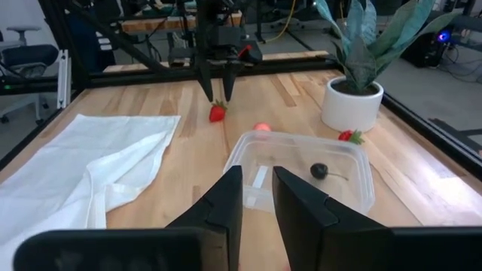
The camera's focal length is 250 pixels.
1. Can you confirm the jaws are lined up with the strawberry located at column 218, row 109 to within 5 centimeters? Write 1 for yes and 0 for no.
0
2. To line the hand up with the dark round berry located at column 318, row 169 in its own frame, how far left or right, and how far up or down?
4.0 inches right and 4.4 inches down
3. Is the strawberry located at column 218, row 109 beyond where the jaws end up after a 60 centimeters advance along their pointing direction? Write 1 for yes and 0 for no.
0
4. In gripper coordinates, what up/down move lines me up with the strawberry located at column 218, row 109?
2.8 inches down
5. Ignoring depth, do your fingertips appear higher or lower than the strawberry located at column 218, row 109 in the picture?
lower
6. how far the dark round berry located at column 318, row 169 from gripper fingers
around 10.3 inches
